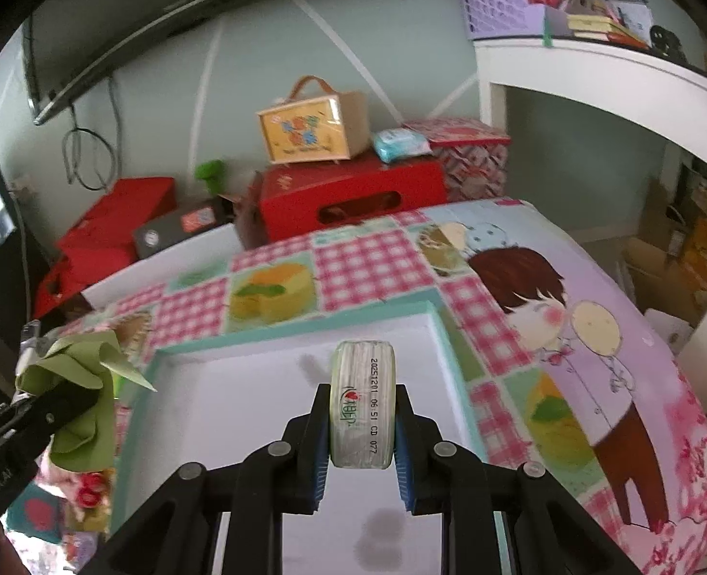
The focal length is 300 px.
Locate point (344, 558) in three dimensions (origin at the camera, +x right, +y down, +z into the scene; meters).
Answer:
(-0.007, 0.169, 0.128)

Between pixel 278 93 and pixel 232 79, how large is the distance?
0.123 m

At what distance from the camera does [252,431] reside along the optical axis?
211 millimetres

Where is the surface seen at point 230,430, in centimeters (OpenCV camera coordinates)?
(-10.4, 11.8, 21.3)

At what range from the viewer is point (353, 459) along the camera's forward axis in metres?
0.089

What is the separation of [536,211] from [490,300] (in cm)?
22.8

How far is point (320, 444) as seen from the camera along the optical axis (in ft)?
0.266

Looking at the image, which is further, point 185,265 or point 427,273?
point 185,265

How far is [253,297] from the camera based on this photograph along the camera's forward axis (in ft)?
1.128

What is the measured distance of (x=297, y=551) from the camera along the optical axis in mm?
134

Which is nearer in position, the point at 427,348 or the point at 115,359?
the point at 115,359

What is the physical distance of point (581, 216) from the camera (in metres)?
0.885

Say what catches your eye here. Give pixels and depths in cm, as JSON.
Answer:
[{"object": "shallow tray", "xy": [437, 331], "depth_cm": 23.9}, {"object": "small tissue pack", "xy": [362, 403], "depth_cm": 9.6}]

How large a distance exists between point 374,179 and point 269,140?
26.8 centimetres

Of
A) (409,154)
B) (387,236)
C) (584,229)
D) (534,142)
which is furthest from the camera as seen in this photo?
(584,229)

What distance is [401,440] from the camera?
84mm

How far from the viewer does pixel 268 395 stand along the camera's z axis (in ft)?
0.775

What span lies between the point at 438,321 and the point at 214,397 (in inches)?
8.37
